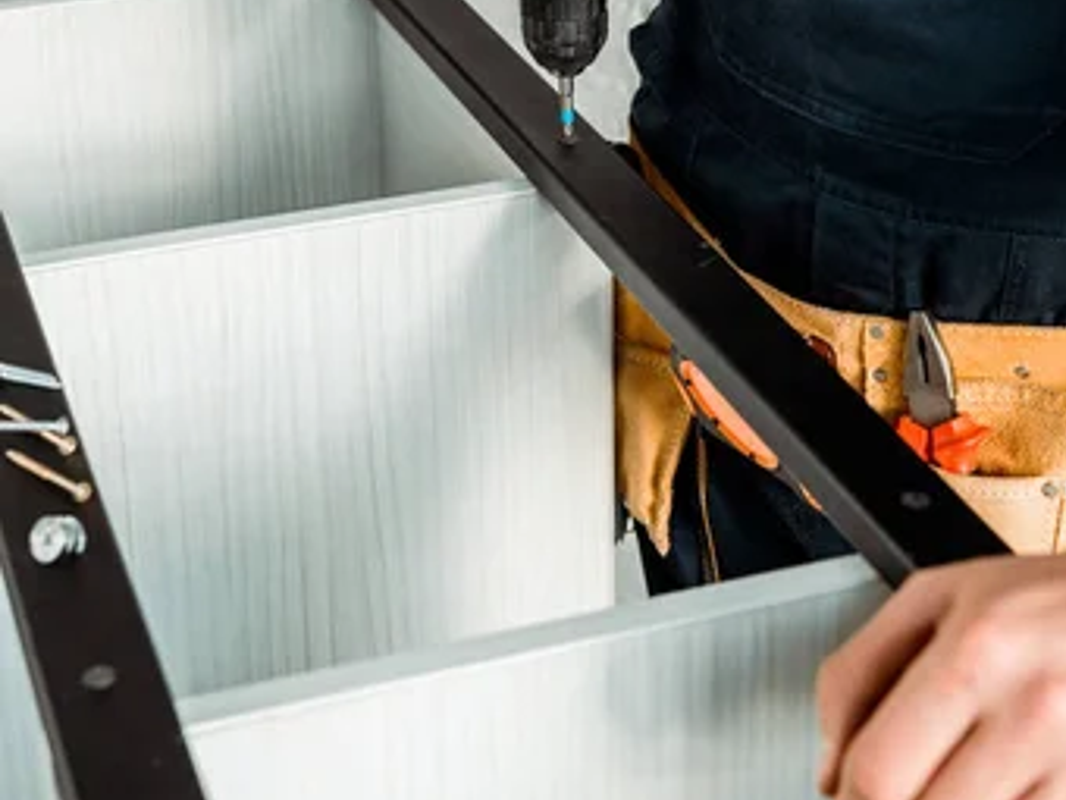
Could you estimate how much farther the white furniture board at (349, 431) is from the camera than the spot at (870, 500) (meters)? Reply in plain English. Around 0.32m, I think.
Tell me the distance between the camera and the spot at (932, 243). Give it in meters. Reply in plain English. The camera is 1.58m from the spot at (932, 243).
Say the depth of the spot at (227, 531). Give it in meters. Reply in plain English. It's roughly 1.65m from the lens.
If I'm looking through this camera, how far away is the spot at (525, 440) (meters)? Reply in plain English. Maybe 1.70m.
